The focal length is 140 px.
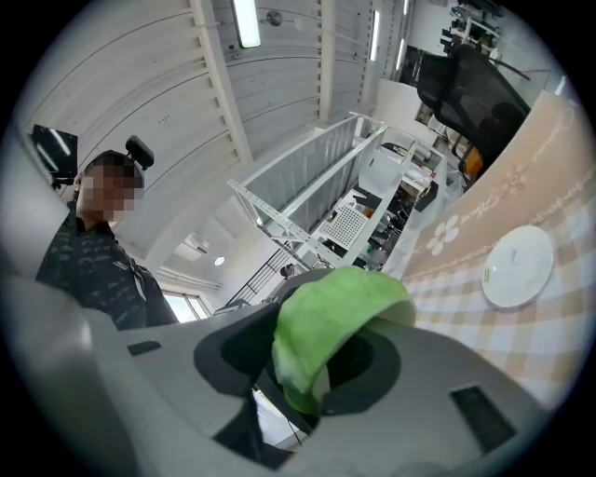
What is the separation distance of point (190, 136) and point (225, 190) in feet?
2.598

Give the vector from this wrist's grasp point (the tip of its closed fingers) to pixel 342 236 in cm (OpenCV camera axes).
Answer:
(25.3, -4.8, 68.3)

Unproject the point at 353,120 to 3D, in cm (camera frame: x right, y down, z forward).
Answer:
(71.2, -151.2, 149.0)

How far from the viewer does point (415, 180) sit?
1628 mm

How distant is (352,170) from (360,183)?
13.60 inches

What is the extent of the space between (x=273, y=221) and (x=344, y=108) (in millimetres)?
3237

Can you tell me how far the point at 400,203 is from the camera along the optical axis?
1.807m

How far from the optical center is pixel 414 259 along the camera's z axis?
0.521 meters

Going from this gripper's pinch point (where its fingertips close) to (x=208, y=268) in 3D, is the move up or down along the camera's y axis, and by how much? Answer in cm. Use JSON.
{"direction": "down", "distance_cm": 144.7}

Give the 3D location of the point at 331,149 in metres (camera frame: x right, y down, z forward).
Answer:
(0.408, -1.076, 1.587)

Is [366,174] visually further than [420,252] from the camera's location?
Yes

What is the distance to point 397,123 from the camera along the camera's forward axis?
350.6cm

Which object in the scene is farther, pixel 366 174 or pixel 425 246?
pixel 366 174

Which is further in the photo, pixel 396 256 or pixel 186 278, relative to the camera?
pixel 186 278

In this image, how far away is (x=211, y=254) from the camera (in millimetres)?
5348

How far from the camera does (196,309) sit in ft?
14.853

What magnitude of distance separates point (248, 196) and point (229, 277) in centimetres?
676.1

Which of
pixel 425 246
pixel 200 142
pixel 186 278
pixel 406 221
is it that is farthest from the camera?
pixel 186 278

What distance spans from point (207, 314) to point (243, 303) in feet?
22.741

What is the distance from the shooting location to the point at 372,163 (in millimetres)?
877

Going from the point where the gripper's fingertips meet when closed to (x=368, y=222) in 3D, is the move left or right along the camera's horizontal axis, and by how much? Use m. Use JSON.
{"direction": "right", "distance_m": 0.390}

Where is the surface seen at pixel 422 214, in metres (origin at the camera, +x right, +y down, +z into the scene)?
(1.092, -0.182, 1.014)

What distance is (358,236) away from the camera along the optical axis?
2.497ft

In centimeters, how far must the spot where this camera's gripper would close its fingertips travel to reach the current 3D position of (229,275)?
747.9

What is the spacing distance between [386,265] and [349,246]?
2.158 ft

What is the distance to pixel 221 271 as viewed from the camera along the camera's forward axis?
6288 millimetres

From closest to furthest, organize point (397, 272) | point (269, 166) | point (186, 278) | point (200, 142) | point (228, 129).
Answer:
1. point (397, 272)
2. point (269, 166)
3. point (200, 142)
4. point (228, 129)
5. point (186, 278)
